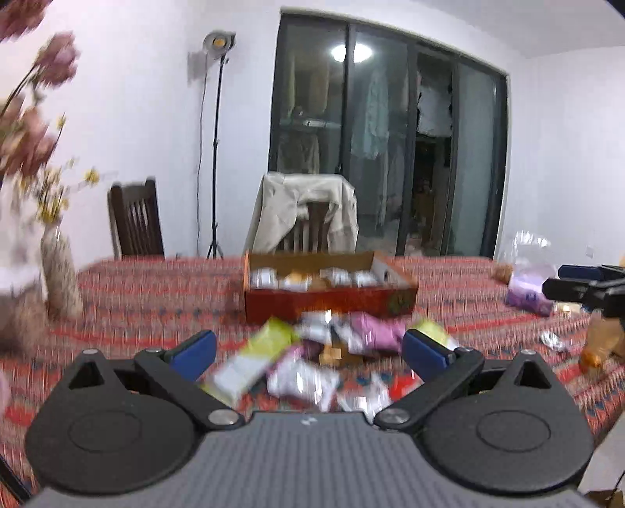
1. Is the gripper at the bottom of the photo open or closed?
The gripper is open.
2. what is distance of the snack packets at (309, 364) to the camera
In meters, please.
Approximately 0.39 m
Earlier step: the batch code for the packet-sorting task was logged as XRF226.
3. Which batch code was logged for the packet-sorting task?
Batch code XRF226
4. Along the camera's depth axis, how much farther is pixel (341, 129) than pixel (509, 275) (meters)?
Approximately 1.43 m
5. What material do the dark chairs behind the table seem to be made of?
Wood
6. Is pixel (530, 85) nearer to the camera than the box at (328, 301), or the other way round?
The box at (328, 301)
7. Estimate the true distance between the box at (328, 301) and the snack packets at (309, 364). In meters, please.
Approximately 0.14 m
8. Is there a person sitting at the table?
No, nobody is sitting at the table.
